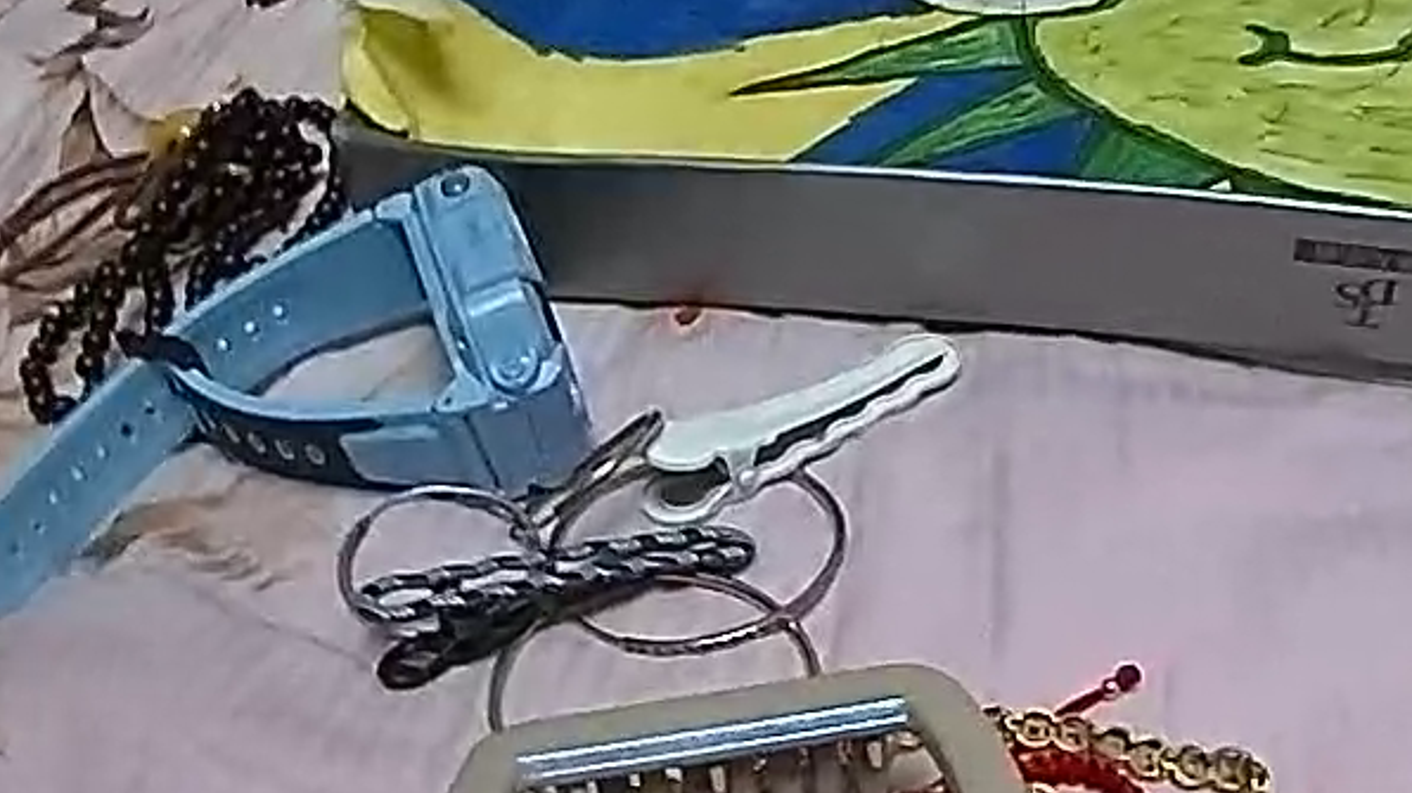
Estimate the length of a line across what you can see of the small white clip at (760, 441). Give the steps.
Physical span ≈ 5.2 cm
Edge pixels: (645, 480), (955, 377)
Apparent span = √((955 − 645)² + (480 − 377)²) = 327 px
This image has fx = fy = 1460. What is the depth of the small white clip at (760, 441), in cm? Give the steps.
Depth = focal length × physical span ÷ apparent span = 1460 × 5.2 ÷ 327 = 23.2 cm
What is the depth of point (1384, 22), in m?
0.299
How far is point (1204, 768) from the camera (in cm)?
17.2
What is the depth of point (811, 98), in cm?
30.0
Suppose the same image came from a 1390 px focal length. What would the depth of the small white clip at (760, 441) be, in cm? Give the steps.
Depth = focal length × physical span ÷ apparent span = 1390 × 5.2 ÷ 327 = 22.1 cm
